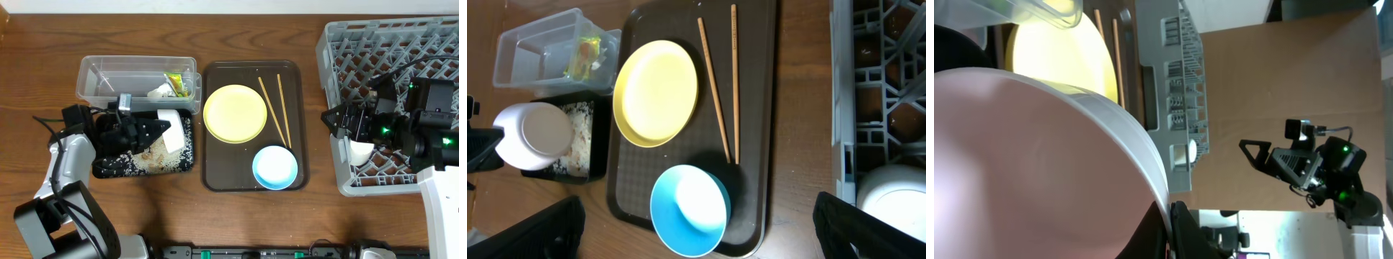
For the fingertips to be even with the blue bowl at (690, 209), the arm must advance 7.8 inches.
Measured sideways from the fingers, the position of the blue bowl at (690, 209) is 0.3 inches to the left.
